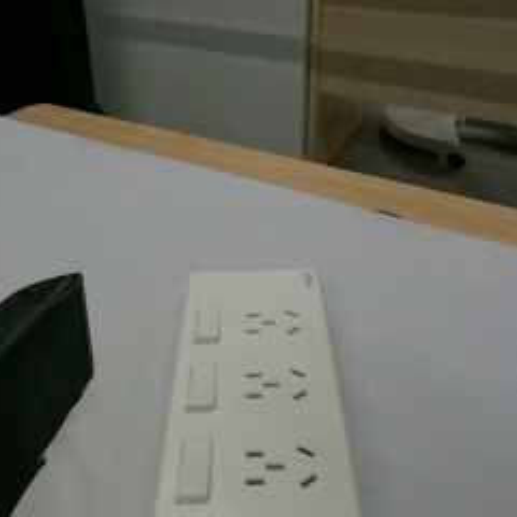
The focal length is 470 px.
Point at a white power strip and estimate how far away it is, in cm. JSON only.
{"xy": [255, 457], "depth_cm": 20.9}
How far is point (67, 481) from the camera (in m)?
0.226
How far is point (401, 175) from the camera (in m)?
1.715
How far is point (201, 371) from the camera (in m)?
0.245
